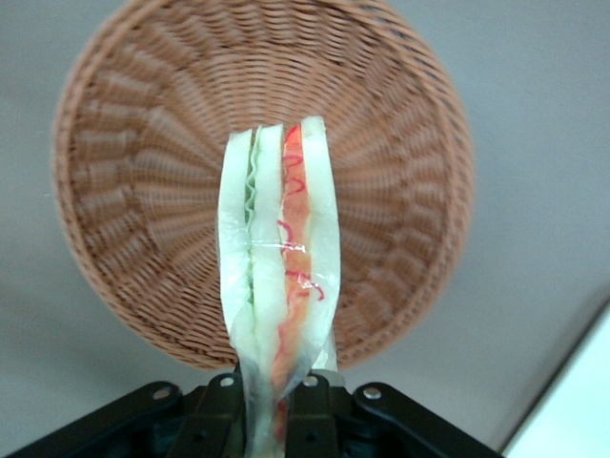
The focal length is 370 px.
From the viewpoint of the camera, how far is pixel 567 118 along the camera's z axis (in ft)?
0.922

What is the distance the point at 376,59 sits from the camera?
243 mm

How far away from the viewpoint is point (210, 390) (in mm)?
113

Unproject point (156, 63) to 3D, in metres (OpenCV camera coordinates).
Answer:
(-0.106, -0.120, 0.259)

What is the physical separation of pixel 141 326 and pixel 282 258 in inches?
7.52

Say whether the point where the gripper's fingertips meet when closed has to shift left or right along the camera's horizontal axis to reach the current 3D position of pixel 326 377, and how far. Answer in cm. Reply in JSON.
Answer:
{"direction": "right", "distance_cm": 1.9}

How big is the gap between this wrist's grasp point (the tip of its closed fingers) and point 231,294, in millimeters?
36

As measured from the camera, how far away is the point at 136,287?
0.978 ft

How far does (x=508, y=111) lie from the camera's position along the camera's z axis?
0.281 metres

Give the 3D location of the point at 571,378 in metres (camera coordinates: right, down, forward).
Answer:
(0.244, 0.133, 0.340)

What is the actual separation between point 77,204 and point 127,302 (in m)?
0.083

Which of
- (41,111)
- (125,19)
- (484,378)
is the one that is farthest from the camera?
(484,378)

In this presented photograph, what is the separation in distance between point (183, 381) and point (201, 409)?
0.301 m

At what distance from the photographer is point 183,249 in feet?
1.033

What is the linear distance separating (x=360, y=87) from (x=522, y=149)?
13.8 centimetres

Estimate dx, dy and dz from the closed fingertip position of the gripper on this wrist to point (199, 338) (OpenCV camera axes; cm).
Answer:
(-7.7, 3.4, 14.2)

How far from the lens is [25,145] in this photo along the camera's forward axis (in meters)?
0.307

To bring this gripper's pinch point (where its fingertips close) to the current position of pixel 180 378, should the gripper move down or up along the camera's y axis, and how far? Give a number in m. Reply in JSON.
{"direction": "down", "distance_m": 0.091}

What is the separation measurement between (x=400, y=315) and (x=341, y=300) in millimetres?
57

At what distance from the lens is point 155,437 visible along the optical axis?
0.104 meters

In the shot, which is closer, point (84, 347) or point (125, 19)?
point (125, 19)

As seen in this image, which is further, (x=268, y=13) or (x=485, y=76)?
(x=485, y=76)

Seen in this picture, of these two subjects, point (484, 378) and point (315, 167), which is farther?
point (484, 378)

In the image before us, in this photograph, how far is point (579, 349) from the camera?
33.1cm

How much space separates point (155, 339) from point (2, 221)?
0.182m

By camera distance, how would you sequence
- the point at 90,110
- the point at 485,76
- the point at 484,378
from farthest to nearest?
1. the point at 484,378
2. the point at 485,76
3. the point at 90,110

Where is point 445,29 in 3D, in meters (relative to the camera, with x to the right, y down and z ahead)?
(0.101, -0.149, 0.268)
